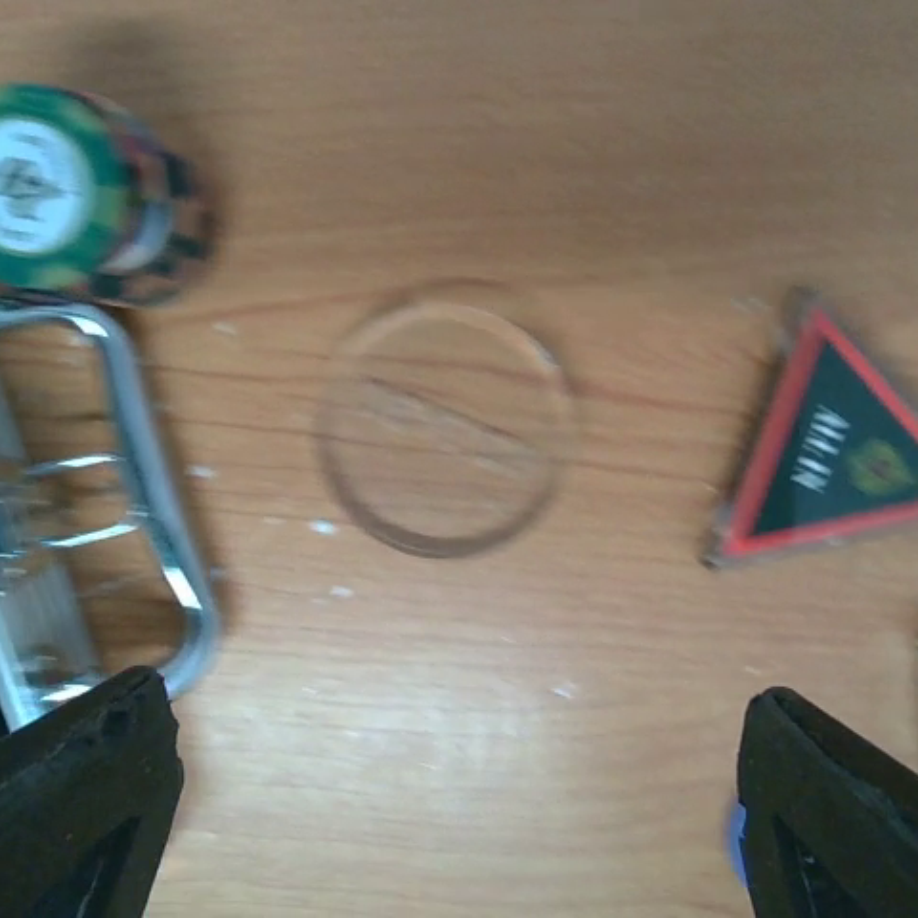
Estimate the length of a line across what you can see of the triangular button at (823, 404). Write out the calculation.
Physical span ≈ 5.3 cm
Opposite edges: (804, 316), (852, 535)
Apparent span = √((852 − 804)² + (535 − 316)²) = 224 px
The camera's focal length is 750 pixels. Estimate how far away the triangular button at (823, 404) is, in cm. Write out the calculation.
Distance = focal length × physical span / apparent span = 750 × 5.3 / 224 = 17.7 cm
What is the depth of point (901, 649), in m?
0.189
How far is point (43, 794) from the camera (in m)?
0.067
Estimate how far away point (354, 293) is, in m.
0.183
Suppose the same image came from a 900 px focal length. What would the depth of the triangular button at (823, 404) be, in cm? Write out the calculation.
Distance = focal length × physical span / apparent span = 900 × 5.3 / 224 = 21.3 cm
